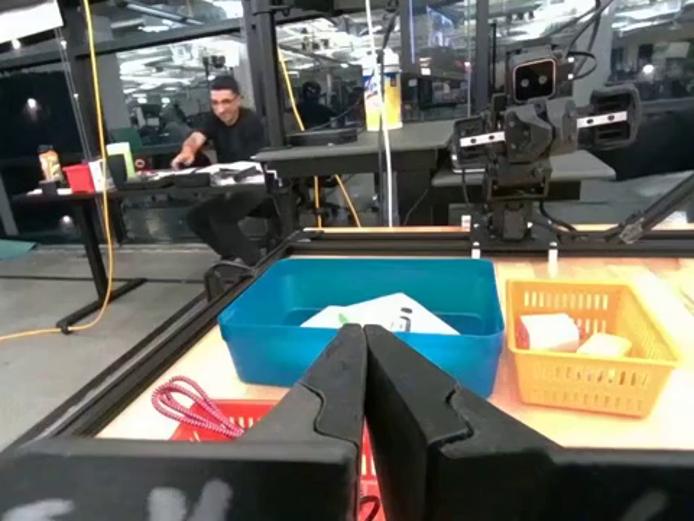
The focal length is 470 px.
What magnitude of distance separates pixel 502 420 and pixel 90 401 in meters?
0.41

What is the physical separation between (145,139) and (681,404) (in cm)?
379.5

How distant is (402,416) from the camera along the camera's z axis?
71mm

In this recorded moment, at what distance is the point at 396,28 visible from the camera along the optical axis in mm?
924

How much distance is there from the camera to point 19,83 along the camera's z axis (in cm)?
339.9

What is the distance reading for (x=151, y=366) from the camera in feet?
1.48

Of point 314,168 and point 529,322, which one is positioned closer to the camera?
point 529,322

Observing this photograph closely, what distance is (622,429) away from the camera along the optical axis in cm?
35.9

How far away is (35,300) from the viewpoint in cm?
279.2

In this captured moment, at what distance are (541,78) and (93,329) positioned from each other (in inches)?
96.39

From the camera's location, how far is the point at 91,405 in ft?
1.25

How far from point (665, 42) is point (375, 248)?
3344mm

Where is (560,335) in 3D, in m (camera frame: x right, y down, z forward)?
(0.195, 0.069, 0.448)

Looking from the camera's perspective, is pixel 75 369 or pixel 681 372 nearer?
pixel 681 372

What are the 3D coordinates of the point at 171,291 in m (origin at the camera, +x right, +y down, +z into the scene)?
(-1.082, 0.191, 2.794)

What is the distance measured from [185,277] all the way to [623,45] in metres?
3.23

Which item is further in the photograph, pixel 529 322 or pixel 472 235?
pixel 472 235

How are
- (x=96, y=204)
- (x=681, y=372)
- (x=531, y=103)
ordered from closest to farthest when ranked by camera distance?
(x=681, y=372) < (x=531, y=103) < (x=96, y=204)

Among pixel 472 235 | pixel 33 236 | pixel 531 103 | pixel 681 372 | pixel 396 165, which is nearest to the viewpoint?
pixel 681 372

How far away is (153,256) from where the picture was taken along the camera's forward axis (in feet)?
11.50

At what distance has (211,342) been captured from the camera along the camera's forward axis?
1.724ft

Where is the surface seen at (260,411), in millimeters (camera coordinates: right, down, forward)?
(-59, 104, 316)

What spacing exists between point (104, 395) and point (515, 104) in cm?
54.3
